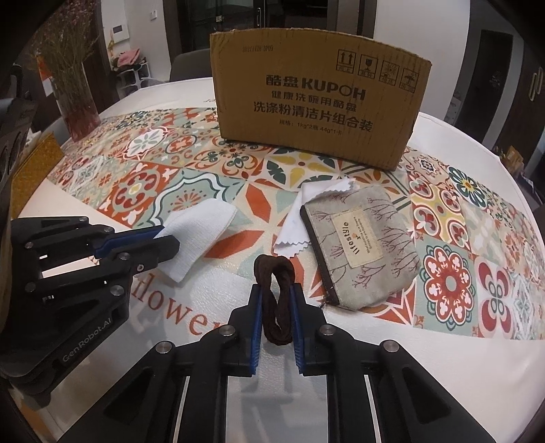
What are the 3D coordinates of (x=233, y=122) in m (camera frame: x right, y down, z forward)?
(-0.053, -0.140, 0.231)

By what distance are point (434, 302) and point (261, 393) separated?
155 millimetres

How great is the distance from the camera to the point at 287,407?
101 millimetres

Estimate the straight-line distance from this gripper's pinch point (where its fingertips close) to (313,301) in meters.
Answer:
0.032

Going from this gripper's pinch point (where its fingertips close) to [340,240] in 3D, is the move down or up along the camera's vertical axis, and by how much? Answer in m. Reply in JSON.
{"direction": "up", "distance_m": 0.032}

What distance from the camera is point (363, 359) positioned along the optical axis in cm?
6.3

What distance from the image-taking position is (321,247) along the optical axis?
15.8 cm

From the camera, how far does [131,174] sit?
23.5cm

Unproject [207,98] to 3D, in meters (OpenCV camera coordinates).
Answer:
(-0.159, -0.317, 0.395)

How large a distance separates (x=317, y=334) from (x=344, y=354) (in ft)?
0.050

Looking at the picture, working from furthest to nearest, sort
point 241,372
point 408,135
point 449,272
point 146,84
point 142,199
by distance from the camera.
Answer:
point 146,84 > point 142,199 > point 408,135 > point 449,272 > point 241,372

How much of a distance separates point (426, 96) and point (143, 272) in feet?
5.150

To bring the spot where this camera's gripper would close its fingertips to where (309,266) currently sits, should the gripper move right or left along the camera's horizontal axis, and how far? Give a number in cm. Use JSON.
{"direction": "right", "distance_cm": 2.5}

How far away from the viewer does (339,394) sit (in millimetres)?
45

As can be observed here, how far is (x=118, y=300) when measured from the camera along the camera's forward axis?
7.1 centimetres

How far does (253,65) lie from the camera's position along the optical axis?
0.538 ft

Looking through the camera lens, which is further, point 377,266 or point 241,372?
point 377,266

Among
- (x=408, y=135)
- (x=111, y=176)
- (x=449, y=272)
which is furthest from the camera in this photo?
(x=111, y=176)

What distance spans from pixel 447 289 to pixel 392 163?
154 mm

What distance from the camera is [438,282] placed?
0.147 m

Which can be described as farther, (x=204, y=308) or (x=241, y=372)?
(x=204, y=308)

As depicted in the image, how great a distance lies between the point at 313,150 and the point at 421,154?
201 millimetres

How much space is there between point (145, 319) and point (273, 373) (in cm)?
10.5

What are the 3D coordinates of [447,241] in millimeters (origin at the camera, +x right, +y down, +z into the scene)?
(186, 8, 171)

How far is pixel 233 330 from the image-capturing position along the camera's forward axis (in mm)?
76

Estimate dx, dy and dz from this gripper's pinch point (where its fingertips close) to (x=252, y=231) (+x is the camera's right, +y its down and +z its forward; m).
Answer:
(-0.021, -0.039, 0.049)

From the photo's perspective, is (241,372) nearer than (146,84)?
Yes
